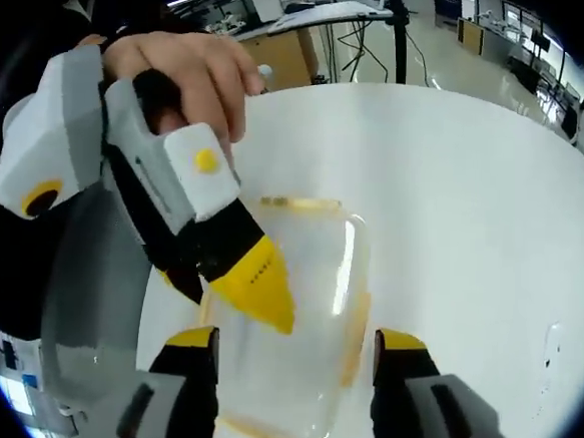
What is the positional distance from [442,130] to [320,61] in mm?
2159

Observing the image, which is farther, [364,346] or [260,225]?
[260,225]

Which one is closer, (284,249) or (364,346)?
(364,346)

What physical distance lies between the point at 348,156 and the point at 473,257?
0.658 ft

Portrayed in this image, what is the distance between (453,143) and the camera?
0.234 metres

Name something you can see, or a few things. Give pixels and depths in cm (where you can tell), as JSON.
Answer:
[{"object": "container", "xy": [303, 353], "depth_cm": 17.1}, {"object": "tripod", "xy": [401, 47]}]

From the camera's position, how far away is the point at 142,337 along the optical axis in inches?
8.47

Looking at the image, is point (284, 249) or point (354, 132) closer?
point (284, 249)

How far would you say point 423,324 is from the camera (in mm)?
153

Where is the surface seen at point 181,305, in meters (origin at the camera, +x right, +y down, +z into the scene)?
(-0.141, 0.108, 0.226)

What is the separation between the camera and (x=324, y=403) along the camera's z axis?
141 millimetres

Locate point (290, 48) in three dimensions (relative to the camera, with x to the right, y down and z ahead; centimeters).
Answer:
(-1.2, -130.2, 121.6)

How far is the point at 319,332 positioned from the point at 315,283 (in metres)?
0.049

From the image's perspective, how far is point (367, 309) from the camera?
17.6 centimetres

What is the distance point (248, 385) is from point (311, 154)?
294mm

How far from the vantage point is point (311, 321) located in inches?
7.27

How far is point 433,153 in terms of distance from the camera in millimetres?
234

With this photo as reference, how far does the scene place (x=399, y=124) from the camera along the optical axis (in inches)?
10.72
